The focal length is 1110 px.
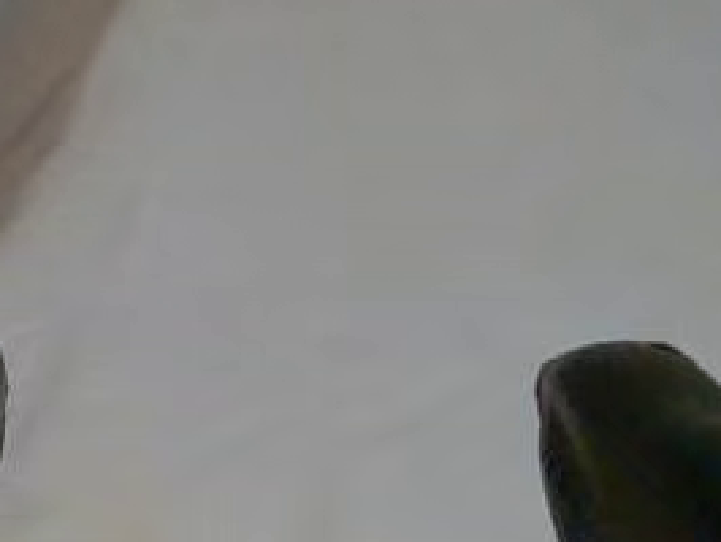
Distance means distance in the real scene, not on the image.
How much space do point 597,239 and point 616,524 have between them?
0.52 meters

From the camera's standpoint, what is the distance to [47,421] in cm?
41.1

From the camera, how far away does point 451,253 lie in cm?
56.8

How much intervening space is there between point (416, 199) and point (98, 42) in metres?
0.30

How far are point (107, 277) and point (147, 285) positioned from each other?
0.068ft

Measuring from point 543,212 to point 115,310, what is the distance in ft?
0.81

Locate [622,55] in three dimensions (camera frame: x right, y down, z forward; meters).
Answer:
(0.190, -0.159, 0.864)

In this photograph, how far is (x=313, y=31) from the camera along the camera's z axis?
850 mm

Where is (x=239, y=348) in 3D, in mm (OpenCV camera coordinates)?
(-52, 33, 472)

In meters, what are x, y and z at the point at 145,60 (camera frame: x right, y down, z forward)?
(-0.152, -0.148, 0.770)

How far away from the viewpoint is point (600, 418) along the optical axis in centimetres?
9.6

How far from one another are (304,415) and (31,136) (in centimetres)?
29.3

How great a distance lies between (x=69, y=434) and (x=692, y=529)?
0.36 metres

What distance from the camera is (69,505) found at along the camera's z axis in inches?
14.68

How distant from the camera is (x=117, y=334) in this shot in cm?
47.2

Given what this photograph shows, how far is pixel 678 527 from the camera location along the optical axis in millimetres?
78

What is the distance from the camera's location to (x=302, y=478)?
1.318 ft

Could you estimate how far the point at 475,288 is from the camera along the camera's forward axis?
1.769 ft
